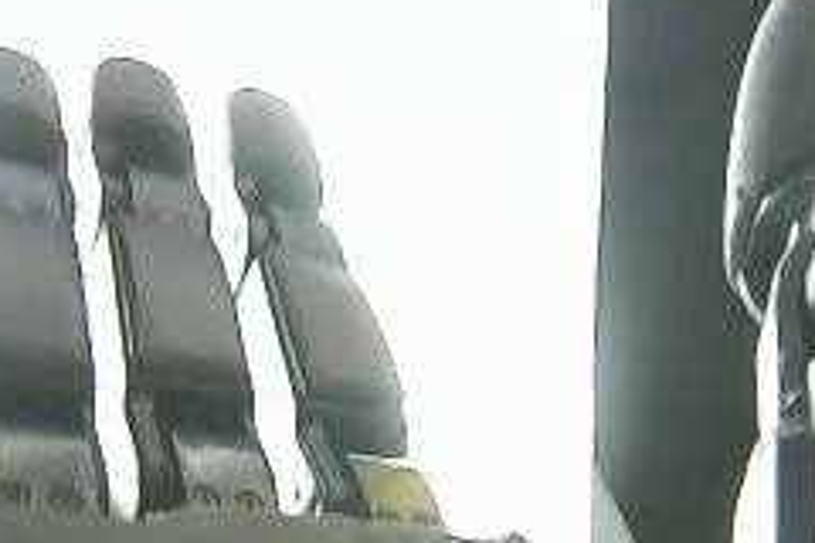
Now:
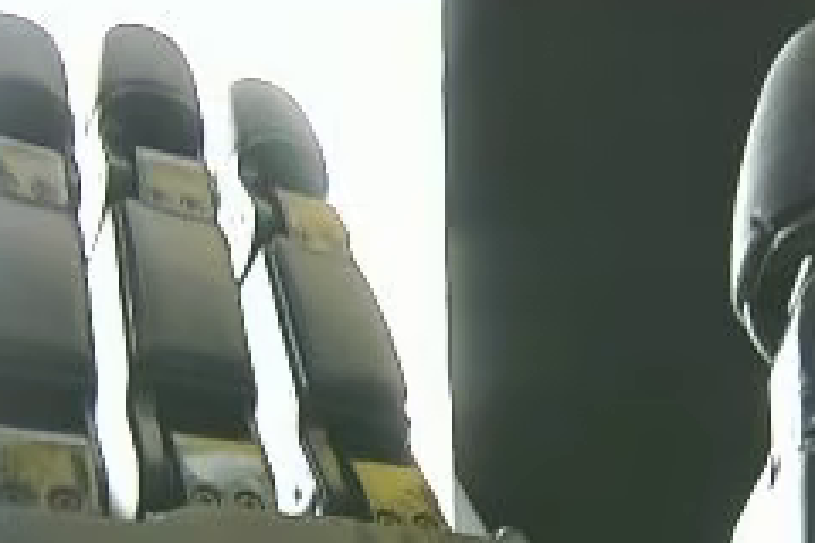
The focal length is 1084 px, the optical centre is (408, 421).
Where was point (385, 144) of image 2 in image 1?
[525, 171]
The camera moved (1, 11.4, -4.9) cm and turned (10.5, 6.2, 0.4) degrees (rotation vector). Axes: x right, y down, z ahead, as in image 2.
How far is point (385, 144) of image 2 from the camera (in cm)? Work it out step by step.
Match in image 1: (525, 171)
Lens distortion: small
Without the rotation = (525, 171) rotated by (-10.5, -6.2, -0.4) degrees = (404, 375)
Shift in y = 375 - 144 = 231 px
Pixels from centre = 375 - 421 = -46 px
Depth = (focal length * move down - pixels from centre * move ahead) / shift = (1084 * 11.4 - (-46) * (-4.9)) / 231 = (12357.6 - 225.4) / 231 = 12132.2 / 231 = 52.5 cm
